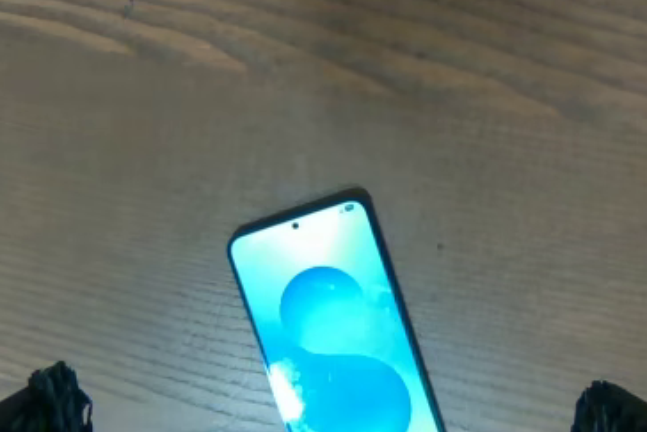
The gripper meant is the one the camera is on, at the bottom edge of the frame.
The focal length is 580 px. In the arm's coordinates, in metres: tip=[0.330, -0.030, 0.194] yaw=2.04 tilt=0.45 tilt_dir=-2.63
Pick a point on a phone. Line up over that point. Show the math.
Phone: pixel (356, 406)
Going straight down, the gripper lands at: (334, 275)
Offset right in the image ≈ 0.012 m
Offset up in the image ≈ -0.067 m
Image right, in the arm's axes = (cos(yaw), sin(yaw)) = (cos(2.04), sin(2.04)) = (-0.452, 0.892)
Image up, in the arm's axes = (-sin(yaw), cos(yaw)) = (-0.892, -0.452)
Move = offset right * image right + offset up * image up = 0.012 * (-0.452, 0.892) + (-0.067) * (-0.892, -0.452) = (0.054, 0.041) m
New position = tip + move = (0.330, -0.030) + (0.054, 0.041) = (0.384, 0.011) m
Length of the move = sqrt(0.054^2 + 0.041^2) = 0.068 m
Lined up to begin with (within 0.02 m)? 0.068 >= 0.02, so no
